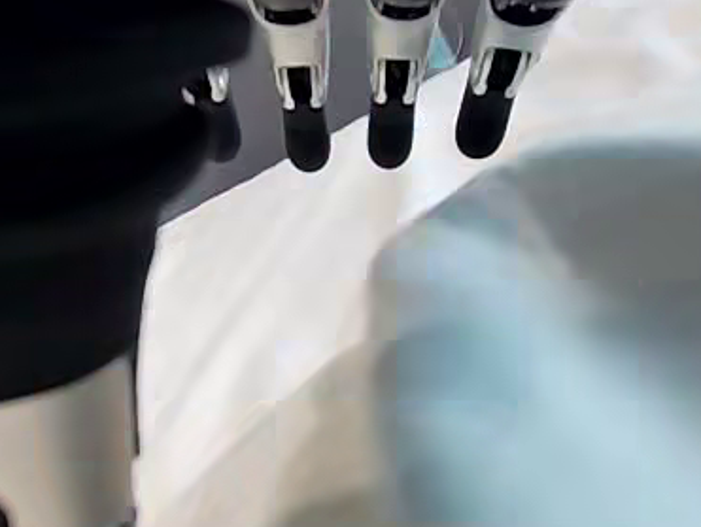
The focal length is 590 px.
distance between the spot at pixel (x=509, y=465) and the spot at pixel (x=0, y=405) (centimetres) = 8
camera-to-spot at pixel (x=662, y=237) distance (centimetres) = 13
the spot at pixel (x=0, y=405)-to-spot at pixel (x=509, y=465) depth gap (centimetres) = 4
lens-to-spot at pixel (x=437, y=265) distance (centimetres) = 17
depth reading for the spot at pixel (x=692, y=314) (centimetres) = 11
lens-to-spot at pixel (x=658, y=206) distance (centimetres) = 14
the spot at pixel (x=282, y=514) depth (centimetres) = 12
